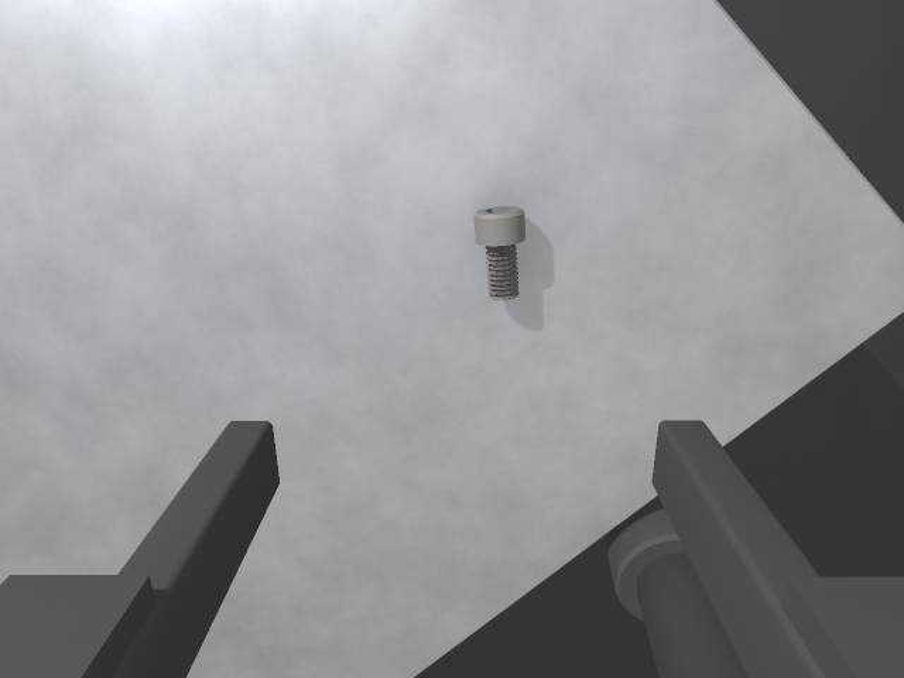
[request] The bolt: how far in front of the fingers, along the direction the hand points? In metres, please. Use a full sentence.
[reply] Along the tool axis, the bolt sits beyond the tool tip by 0.241 metres.
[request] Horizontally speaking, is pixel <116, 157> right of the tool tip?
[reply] no
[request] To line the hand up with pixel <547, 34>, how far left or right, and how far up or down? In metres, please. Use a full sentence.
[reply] Getting the TCP in line with pixel <547, 34> takes 0.047 metres to the right and 0.116 metres up.
